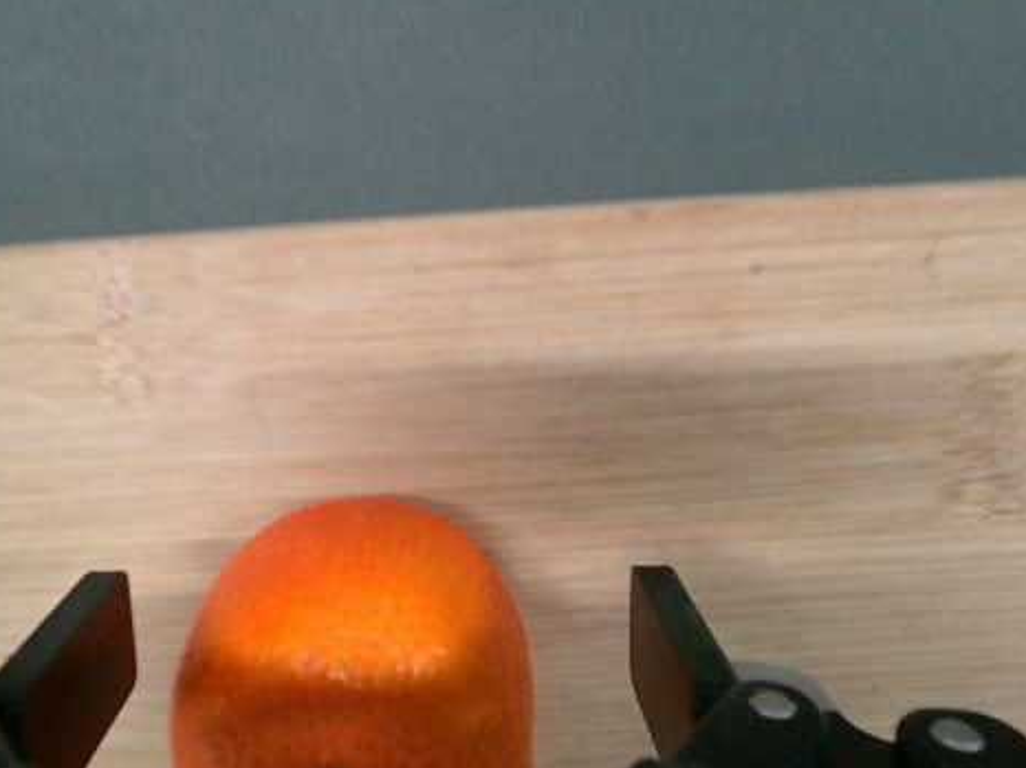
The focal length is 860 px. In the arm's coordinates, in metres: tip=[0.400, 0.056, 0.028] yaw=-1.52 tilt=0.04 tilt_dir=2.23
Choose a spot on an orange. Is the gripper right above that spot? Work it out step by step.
Orange: at (355, 687)
Spot straight below the gripper: (384, 624)
Error right in the image ≈ -0.001 m
Error up in the image ≈ 0.005 m (measured parallel to the ground, though from here the point appears below the landing spot)
Image right, in the arm's axes = (cos(yaw), sin(yaw)) = (cos(-1.52), sin(-1.52)) = (0.051, -0.999)
Image up, in the arm's axes = (-sin(yaw), cos(yaw)) = (0.999, 0.051)
Move = error right · image right + error up · image up = -0.001 · (0.051, -0.999) + 0.005 · (0.999, 0.051) = (0.005, 0.001) m
Target = tip + move = (0.400, 0.056) + (0.005, 0.001) = (0.405, 0.057) m
Length of the move = √(0.005² + 0.001²) = 0.005 m
Lined up (within 0.02 m)? 0.005 < 0.02, so yes
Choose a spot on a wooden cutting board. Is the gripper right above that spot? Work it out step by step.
Wooden cutting board: at (850, 403)
Spot straight below the gripper: (384, 624)
Error right in the image ≈ 0.097 m
Error up in the image ≈ 0.037 m
Image right, in the arm's axes = (cos(yaw), sin(yaw)) = (cos(-1.52), sin(-1.52)) = (0.051, -0.999)
Image up, in the arm's axes = (-sin(yaw), cos(yaw)) = (0.999, 0.051)
Move = error right · image right + error up · image up = 0.097 · (0.051, -0.999) + 0.037 · (0.999, 0.051) = (0.042, -0.095) m
Target = tip + move = (0.400, 0.056) + (0.042, -0.095) = (0.442, -0.039) m
Length of the move = √(0.042² + (-0.095)²) = 0.104 m
Lined up (within 0.02 m)? 0.104 ≥ 0.02, so no
